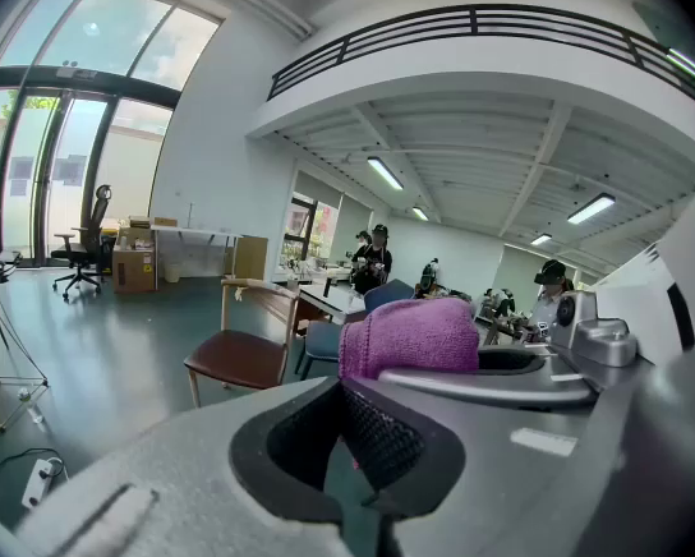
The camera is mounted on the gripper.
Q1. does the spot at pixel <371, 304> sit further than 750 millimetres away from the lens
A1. Yes

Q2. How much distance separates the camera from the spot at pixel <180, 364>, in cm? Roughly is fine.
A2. 99 centimetres

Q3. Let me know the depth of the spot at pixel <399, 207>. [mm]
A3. 5945 millimetres

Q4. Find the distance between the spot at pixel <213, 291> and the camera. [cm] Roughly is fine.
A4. 223 centimetres

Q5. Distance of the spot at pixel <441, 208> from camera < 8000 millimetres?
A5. Yes

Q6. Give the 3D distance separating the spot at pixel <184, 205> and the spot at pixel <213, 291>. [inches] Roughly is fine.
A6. 54 inches

